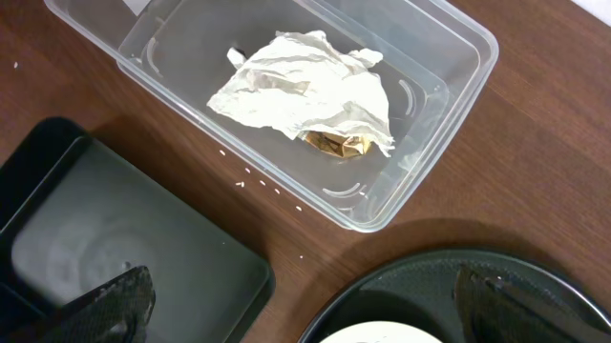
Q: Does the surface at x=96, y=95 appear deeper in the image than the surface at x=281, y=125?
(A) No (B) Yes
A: (B)
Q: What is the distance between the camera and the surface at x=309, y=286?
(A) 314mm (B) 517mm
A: (A)
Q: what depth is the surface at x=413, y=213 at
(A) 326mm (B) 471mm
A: (A)
